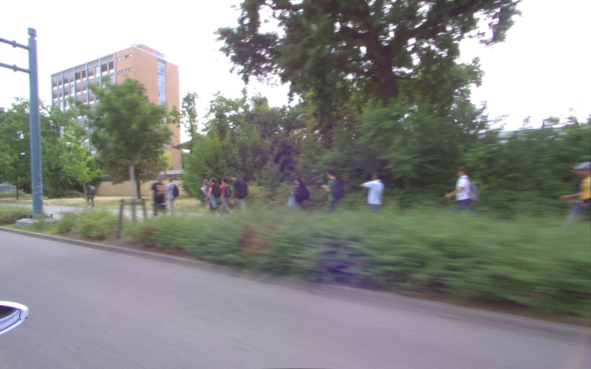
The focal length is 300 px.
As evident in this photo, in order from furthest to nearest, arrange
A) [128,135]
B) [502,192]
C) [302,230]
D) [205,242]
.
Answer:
[502,192] → [128,135] → [205,242] → [302,230]

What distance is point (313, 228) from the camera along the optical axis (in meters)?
5.10

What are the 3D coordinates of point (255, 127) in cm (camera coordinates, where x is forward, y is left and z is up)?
(2503, 338, 501)

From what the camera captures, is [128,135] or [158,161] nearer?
[128,135]

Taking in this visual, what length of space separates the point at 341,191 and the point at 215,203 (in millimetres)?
5435

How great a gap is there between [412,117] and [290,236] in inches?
253

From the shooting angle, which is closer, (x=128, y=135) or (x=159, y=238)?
(x=159, y=238)

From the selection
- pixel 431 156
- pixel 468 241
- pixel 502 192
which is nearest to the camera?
pixel 468 241

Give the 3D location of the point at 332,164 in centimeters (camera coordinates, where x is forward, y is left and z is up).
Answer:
(1232, -149, 100)

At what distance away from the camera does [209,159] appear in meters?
19.1

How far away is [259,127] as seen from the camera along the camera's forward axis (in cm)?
2688

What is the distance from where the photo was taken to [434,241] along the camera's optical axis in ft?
13.0

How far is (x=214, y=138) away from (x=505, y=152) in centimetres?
1644

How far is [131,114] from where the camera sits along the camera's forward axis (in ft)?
28.3

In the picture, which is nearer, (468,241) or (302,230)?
(468,241)

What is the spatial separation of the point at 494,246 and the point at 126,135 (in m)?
8.77

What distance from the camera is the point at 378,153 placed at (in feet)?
37.5

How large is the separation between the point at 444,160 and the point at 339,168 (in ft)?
12.1

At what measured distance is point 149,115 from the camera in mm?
8070

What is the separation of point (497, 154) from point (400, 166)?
10.0 feet

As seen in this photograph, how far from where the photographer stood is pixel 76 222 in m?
9.99

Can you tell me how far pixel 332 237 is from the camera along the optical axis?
4628mm

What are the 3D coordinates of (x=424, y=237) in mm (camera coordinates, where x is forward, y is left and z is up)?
(3975, -1696, -598)
